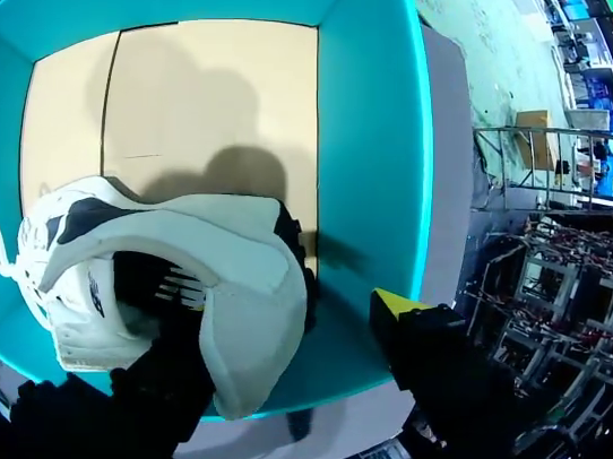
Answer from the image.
What's the z-distance of the spot at [451, 253] from the camera, in centimeters? 33.1
Nearer to camera: the spot at [480, 140], or the spot at [310, 390]? spot at [310, 390]
How far does the camera sit from the spot at [388, 76], in centimeters? 10.9
Range to the spot at [345, 361], in centimeters? 14.9
